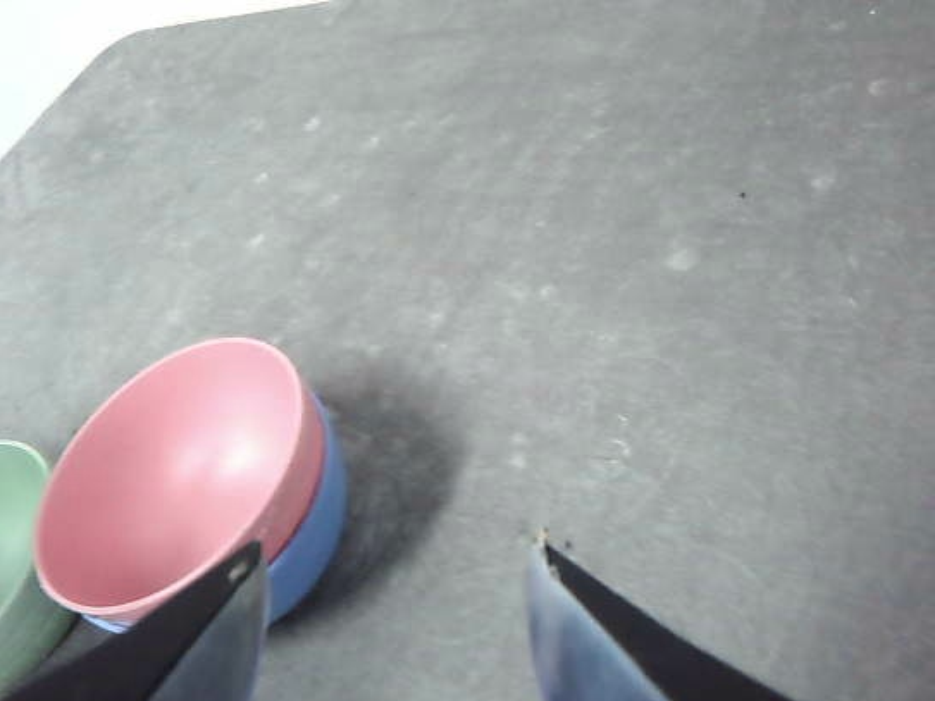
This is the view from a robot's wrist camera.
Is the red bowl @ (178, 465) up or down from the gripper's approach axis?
Down
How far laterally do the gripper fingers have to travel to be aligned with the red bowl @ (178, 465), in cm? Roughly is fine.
Left 12 centimetres
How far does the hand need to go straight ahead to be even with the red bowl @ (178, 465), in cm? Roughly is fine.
28 centimetres
